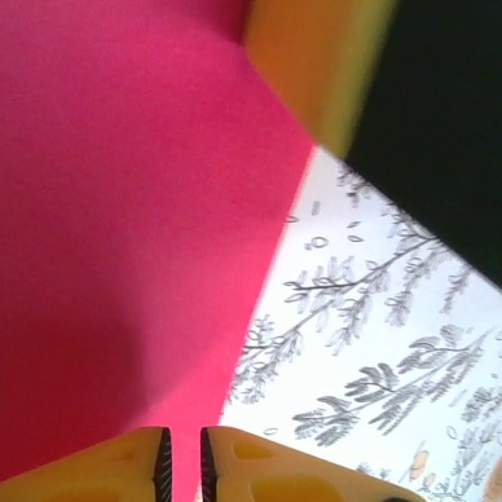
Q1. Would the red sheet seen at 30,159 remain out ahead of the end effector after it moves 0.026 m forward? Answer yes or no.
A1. No

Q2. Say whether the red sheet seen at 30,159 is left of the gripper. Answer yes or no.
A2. Yes

